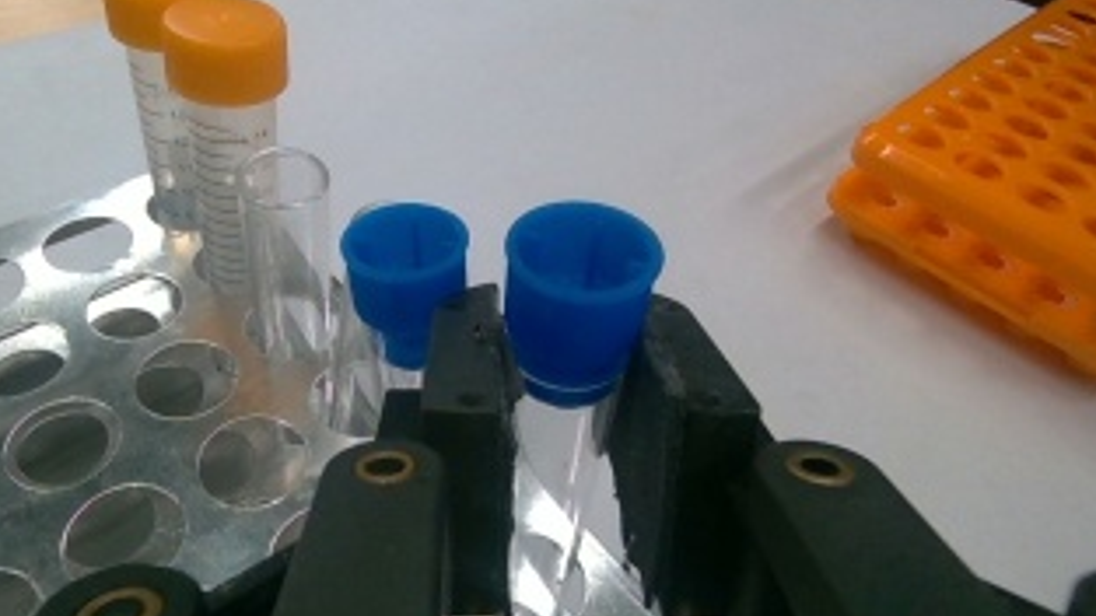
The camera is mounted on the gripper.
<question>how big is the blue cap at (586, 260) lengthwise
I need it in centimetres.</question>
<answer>2.5</answer>
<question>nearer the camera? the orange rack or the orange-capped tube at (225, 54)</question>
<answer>orange-capped tube</answer>
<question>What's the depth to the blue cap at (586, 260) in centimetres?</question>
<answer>9.5</answer>
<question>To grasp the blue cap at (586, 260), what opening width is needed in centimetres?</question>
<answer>1.7</answer>
